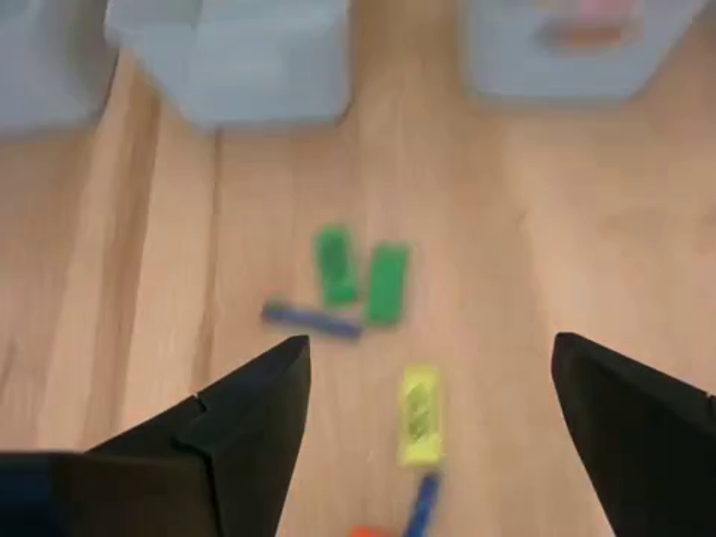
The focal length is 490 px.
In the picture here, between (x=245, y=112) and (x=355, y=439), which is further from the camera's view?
(x=245, y=112)

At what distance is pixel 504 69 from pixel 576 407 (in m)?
0.252

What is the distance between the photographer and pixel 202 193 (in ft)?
1.045

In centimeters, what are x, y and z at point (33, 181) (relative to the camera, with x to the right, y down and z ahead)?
(-22.1, -5.9, 33.9)

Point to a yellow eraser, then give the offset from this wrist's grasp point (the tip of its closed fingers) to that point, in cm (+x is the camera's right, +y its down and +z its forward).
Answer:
[419, 402], offset (1.6, 4.9, 13.7)

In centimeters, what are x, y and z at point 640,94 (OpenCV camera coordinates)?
(19.2, -11.8, 31.5)

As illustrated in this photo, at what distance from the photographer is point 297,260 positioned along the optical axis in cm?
29.0

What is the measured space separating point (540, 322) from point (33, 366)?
0.933 feet

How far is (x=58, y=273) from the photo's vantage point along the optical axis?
30.4 cm

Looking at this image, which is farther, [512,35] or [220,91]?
[220,91]

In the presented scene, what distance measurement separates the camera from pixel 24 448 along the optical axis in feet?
0.852

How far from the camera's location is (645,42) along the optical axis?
10.25 inches

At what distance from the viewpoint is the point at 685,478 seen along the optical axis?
6.3 cm

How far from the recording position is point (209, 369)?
0.267 meters

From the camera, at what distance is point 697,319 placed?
0.814 feet

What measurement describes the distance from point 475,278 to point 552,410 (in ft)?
0.267

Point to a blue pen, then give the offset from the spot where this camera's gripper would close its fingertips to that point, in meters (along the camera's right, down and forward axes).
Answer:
(311, 316), offset (-0.042, 0.008, 0.163)

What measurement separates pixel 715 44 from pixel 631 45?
0.404ft

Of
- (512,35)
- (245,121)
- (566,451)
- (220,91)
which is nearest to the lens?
(566,451)
